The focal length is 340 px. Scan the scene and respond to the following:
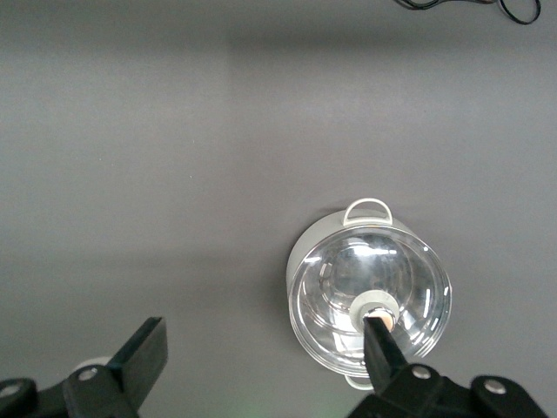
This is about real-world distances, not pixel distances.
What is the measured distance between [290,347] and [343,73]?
20.12 inches

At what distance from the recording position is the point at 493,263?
0.618m

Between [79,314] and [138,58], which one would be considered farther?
[79,314]

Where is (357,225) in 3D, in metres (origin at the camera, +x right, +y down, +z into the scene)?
(0.110, 0.021, 0.487)

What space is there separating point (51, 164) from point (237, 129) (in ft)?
1.117

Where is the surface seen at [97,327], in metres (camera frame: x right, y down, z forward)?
(-0.357, 0.229, 0.652)

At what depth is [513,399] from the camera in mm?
90

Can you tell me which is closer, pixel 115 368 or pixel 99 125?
pixel 115 368

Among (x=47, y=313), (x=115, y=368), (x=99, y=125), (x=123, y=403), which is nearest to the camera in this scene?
(x=123, y=403)

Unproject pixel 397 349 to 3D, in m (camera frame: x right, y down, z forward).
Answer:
(0.042, 0.051, 0.121)

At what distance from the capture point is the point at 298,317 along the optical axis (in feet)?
1.672

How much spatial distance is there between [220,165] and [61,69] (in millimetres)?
315

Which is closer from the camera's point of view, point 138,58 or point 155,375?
point 155,375

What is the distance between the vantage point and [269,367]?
661 millimetres

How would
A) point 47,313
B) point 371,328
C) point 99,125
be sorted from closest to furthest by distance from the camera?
1. point 371,328
2. point 99,125
3. point 47,313

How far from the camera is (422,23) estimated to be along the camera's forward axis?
1.805 feet

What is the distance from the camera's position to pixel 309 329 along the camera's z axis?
0.518 metres

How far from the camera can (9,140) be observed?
59.2 cm

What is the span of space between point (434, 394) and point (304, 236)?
1.568ft

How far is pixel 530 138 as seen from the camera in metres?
0.578

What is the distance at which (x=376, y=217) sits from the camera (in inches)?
19.68

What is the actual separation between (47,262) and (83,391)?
657mm

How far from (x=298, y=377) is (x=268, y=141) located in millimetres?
461
